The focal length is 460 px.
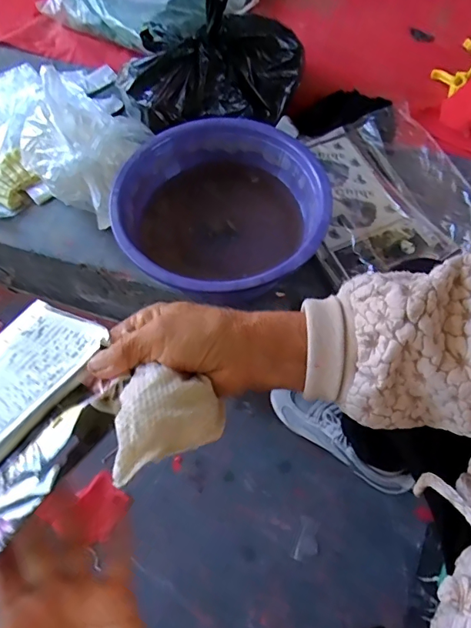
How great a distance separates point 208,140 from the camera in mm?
684

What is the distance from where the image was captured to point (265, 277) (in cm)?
55.4

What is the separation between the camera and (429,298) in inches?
10.88

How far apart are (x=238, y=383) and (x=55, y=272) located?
0.544 metres

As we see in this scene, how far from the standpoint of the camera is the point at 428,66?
2.865 feet

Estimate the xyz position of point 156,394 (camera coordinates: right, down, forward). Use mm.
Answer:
(-47, 48, 270)

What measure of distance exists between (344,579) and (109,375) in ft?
1.769

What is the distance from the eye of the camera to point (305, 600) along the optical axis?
64.1 cm

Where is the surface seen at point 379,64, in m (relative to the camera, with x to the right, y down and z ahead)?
(0.282, -0.491, 0.899)

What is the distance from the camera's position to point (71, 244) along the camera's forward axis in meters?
0.705

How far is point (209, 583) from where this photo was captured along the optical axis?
2.137 feet

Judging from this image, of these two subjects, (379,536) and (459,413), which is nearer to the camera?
(459,413)

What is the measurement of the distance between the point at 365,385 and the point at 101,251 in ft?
1.700

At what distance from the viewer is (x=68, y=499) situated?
0.282 meters

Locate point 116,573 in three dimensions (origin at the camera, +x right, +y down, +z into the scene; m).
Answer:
(-0.070, 0.153, 0.269)

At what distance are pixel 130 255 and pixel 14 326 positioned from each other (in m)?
0.163

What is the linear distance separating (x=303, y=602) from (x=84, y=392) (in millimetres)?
528

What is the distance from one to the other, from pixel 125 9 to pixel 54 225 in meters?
0.455

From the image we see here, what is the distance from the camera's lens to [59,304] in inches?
33.50

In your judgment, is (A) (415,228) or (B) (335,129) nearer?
(A) (415,228)

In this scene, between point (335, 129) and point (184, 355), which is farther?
point (335, 129)

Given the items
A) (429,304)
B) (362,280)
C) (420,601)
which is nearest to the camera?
(429,304)

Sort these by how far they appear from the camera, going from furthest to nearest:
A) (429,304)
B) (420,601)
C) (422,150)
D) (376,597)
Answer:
(422,150), (376,597), (420,601), (429,304)
